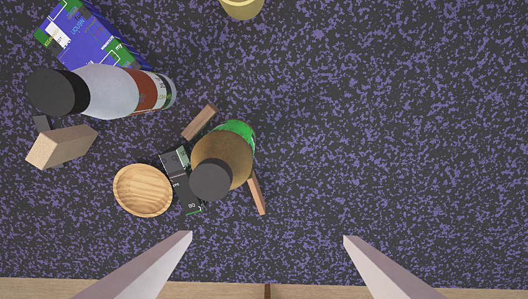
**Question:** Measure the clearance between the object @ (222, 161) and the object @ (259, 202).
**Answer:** about 2 cm

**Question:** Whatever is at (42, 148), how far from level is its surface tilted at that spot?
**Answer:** about 0 deg

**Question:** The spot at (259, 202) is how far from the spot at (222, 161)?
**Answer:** about 14 cm

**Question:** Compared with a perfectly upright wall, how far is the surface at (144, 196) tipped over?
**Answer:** about 90 deg

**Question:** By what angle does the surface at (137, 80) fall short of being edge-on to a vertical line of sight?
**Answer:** about 0 deg

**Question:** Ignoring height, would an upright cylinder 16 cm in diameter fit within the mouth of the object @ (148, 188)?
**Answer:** no

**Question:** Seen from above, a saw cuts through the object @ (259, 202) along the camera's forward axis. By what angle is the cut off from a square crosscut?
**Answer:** about 72 deg

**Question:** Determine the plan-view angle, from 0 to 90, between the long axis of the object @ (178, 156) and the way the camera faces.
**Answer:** about 16 deg

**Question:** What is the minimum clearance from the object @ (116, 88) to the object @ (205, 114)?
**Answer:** about 4 cm

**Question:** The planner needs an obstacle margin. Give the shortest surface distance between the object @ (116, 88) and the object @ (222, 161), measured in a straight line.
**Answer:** about 6 cm

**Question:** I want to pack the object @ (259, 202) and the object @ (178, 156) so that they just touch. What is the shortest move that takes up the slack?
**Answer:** about 7 cm

